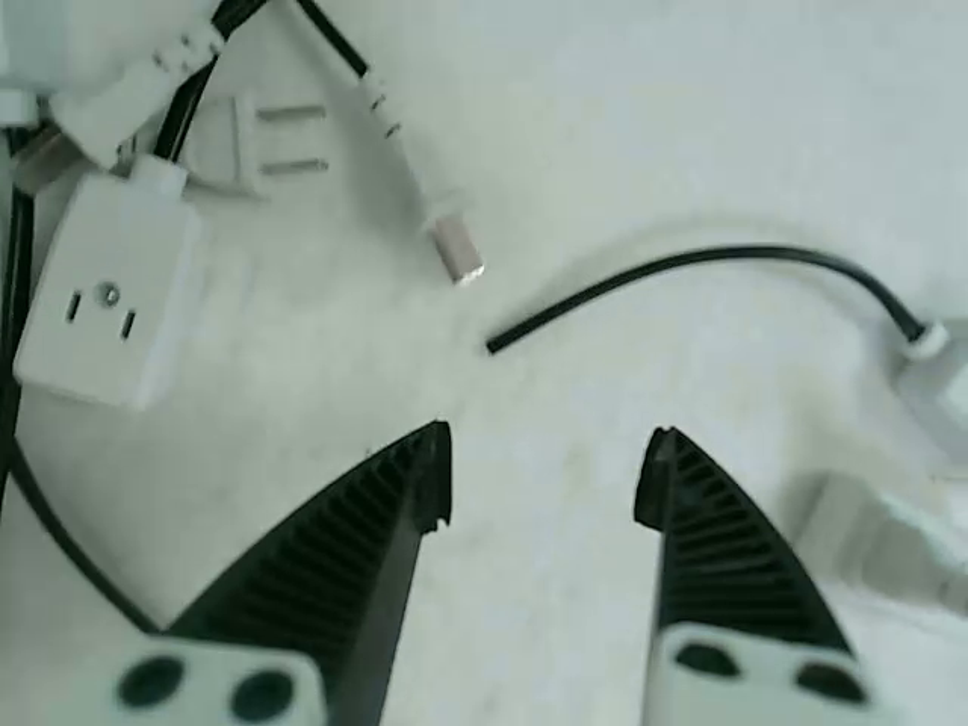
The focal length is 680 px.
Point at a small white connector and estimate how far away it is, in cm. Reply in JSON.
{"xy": [443, 241], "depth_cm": 17.8}
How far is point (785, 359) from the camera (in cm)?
19.5
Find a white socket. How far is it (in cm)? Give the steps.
Pixel: (97, 309)
Opposite edges: (85, 400), (156, 157)
Apparent size = √((156 − 85)² + (400 − 157)²) = 253 px
True size ≈ 5.9 cm
Distance from the camera = focal length × true size ÷ apparent size = 680 × 5.9 ÷ 253 = 15.9 cm
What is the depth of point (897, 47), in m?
0.191
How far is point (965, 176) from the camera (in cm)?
19.6
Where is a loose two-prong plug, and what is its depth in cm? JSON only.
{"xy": [226, 147], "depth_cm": 17.5}
